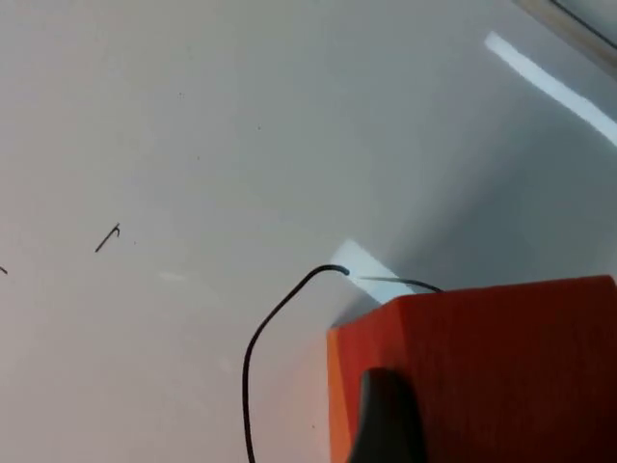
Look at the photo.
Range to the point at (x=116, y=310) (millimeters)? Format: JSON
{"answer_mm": 216}
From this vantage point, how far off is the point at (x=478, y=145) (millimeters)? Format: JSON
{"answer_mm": 247}
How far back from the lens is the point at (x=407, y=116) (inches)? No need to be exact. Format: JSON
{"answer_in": 10}
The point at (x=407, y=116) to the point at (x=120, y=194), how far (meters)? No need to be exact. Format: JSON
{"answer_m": 0.12}
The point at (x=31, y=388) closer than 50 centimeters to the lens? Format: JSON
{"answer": true}
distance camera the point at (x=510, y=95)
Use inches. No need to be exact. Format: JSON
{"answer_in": 10}
